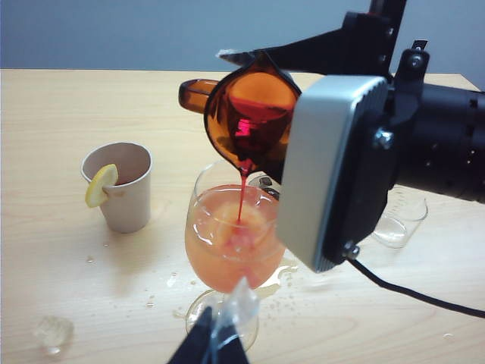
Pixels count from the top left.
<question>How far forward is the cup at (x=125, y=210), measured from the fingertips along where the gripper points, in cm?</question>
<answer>Around 26.5 cm to go.</answer>
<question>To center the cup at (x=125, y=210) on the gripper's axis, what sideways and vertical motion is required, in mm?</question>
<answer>Go 135 mm left and 140 mm down.</answer>
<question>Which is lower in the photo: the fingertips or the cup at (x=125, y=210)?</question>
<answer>The fingertips are lower in the photo.</answer>
